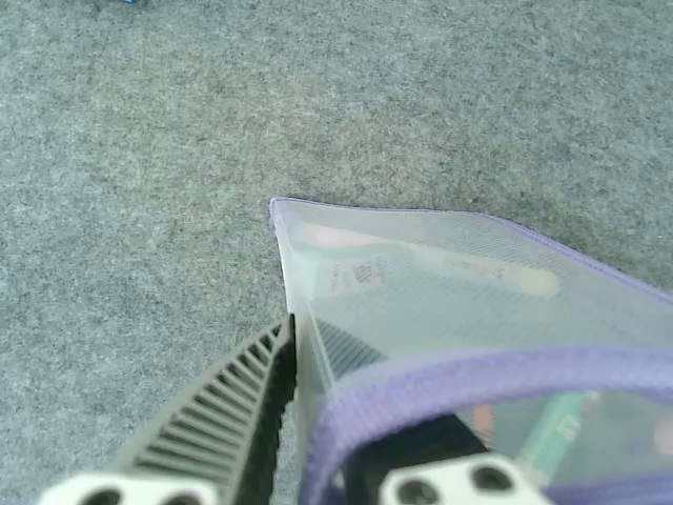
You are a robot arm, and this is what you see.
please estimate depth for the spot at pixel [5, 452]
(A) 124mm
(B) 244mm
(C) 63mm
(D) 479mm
(B) 244mm
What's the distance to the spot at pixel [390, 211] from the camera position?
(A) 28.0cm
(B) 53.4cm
(A) 28.0cm
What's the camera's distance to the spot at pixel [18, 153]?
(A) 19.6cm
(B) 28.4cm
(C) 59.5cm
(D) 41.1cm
(B) 28.4cm
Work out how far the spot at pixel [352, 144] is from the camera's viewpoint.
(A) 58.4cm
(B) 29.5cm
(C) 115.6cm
(B) 29.5cm
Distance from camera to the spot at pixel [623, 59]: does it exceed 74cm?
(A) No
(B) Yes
(A) No
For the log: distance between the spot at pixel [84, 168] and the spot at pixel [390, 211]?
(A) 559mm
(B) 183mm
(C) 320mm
(B) 183mm
